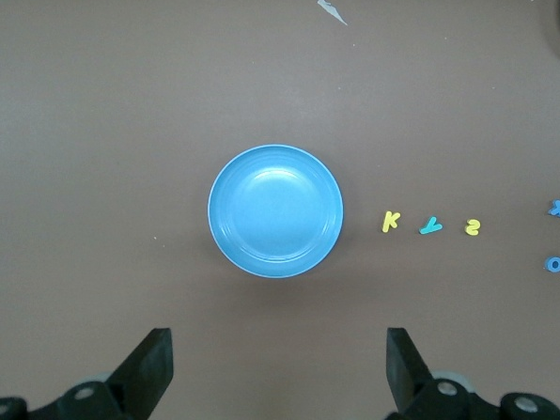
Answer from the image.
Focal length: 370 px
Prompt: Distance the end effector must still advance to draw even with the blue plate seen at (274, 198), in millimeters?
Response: Roughly 388 millimeters ahead of the tips.

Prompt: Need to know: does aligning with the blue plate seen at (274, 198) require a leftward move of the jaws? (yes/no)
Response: Yes

